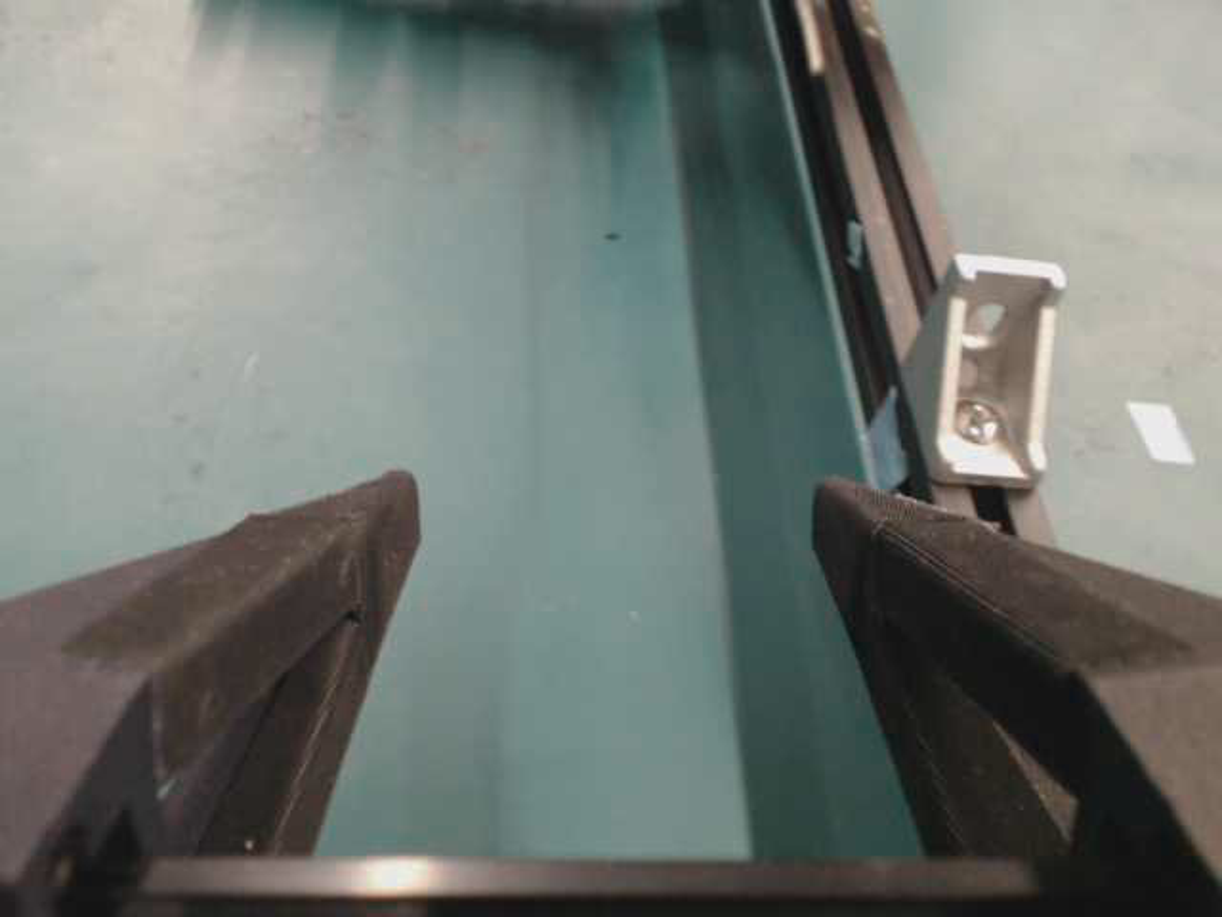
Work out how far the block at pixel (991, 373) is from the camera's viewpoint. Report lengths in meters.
0.220 m or so.
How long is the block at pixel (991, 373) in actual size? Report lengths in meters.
0.039 m end to end.
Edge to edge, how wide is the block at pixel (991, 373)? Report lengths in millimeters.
26 mm, roughly.
